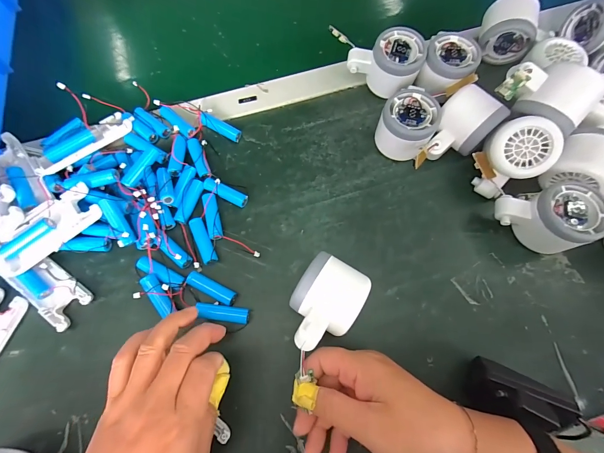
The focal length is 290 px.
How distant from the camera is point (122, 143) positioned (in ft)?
1.121

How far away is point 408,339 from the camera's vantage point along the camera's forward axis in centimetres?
28.1

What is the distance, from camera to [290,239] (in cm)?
31.6

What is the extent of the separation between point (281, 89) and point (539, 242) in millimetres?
337

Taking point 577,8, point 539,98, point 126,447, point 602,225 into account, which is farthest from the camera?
point 577,8

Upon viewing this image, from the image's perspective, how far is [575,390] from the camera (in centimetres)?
26.1

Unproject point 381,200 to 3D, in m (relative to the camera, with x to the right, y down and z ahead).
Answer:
(0.088, -0.029, 0.329)

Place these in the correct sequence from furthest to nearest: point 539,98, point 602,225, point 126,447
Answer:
1. point 539,98
2. point 602,225
3. point 126,447

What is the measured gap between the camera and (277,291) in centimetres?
30.0

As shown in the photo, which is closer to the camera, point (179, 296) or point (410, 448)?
point (410, 448)

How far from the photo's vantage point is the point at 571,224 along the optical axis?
26.4cm

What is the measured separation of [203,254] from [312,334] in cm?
14.0

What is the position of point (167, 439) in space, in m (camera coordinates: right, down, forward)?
(-0.084, 0.134, 0.185)

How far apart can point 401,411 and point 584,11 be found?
19.55 inches

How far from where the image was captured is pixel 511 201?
28.9 cm

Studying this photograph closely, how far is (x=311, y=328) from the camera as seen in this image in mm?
230

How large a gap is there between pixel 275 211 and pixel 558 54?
356mm

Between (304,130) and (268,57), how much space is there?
13.2 centimetres

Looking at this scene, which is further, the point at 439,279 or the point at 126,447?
the point at 439,279

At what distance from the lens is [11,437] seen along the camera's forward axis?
25.6 cm

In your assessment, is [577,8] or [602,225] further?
[577,8]

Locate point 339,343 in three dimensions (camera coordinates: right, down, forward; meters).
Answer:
(0.036, 0.112, 0.282)

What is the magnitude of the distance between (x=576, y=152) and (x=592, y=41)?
0.573 ft
